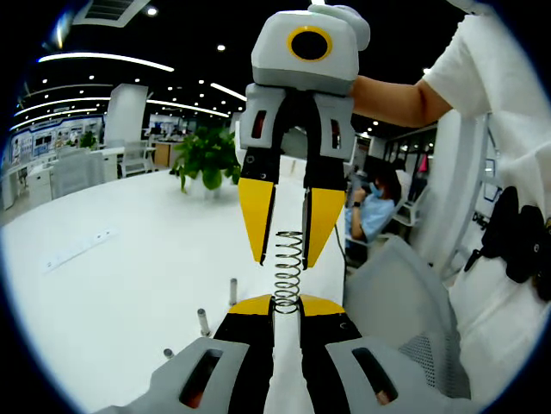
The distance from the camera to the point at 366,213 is 41.6 inches.
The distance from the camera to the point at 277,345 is 8.7 inches.
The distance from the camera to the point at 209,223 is 21.2 inches.
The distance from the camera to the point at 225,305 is 10.9 inches.
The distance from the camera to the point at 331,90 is 4.6 inches.
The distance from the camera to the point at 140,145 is 84.4 inches.
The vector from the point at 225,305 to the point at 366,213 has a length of 39.7 inches.
